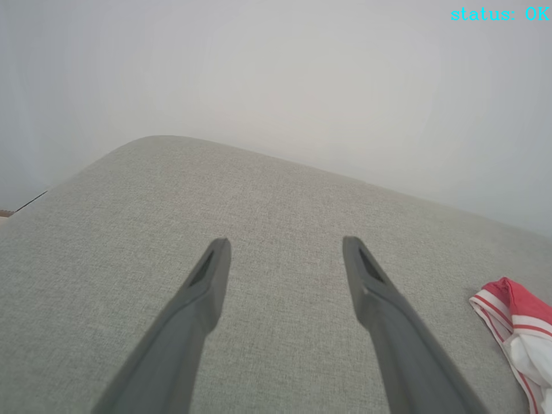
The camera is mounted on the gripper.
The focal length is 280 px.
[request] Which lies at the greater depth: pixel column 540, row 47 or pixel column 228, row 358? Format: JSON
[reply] {"value": "pixel column 540, row 47"}
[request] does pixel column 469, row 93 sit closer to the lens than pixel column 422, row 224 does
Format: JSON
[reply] {"value": false}
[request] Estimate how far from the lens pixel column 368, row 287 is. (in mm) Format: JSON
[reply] {"value_mm": 80}
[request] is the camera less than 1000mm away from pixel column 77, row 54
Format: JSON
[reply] {"value": true}
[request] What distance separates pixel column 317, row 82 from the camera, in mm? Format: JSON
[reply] {"value_mm": 552}
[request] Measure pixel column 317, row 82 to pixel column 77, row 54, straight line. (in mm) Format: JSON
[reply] {"value_mm": 506}
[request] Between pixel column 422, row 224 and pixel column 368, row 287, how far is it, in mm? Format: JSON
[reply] {"value_mm": 351}
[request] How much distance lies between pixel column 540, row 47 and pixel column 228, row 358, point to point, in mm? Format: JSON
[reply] {"value_mm": 694}
